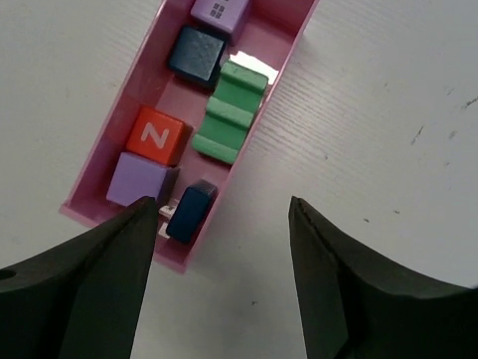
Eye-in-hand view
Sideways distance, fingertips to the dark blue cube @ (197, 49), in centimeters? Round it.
Estimate: 2 cm left.
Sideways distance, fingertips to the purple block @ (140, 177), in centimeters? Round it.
Estimate: 5 cm left.
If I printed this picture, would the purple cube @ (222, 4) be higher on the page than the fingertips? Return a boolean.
True.
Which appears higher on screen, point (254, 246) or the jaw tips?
The jaw tips are higher in the photo.
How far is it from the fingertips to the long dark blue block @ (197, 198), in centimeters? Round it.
7 cm in a straight line.
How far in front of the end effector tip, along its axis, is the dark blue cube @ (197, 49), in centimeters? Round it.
Approximately 13 cm.
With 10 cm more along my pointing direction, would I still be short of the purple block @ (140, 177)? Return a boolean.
false
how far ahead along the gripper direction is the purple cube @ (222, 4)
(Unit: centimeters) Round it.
15 cm from the fingertips.
